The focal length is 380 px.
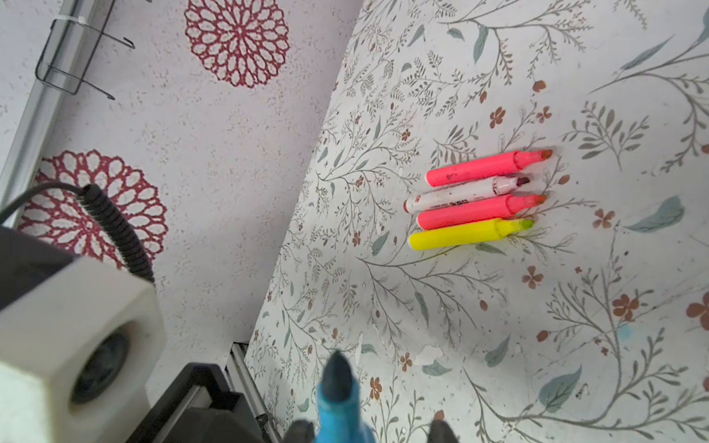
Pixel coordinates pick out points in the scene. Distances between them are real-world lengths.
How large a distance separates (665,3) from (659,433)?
23.0 cm

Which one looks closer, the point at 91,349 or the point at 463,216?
the point at 91,349

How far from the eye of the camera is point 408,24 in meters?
0.503

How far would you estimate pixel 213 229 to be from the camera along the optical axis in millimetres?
682

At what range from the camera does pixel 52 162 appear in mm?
566

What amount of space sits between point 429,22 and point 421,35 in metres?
0.016

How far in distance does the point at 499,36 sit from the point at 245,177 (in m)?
0.486

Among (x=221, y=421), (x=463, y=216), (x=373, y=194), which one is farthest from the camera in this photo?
(x=373, y=194)

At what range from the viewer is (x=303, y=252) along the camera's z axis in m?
0.576

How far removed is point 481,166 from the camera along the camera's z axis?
0.980 feet

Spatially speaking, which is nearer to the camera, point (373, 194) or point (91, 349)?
point (91, 349)

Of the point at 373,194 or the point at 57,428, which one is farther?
the point at 373,194

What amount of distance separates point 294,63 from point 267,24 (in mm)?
74

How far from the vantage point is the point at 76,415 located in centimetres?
8.7

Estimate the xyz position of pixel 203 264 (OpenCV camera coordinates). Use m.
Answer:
(-0.262, 0.071, 0.682)

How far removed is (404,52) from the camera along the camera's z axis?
1.604 ft

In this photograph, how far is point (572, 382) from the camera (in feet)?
0.690

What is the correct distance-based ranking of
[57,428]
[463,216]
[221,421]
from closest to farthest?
[57,428] → [221,421] → [463,216]

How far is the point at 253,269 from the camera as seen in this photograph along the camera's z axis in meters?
0.724

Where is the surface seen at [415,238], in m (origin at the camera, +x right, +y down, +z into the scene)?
(0.056, 0.014, 0.342)

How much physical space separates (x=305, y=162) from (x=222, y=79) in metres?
0.193

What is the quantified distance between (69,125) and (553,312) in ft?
2.152

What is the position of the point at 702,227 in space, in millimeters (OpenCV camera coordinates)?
(171, 3, 180)
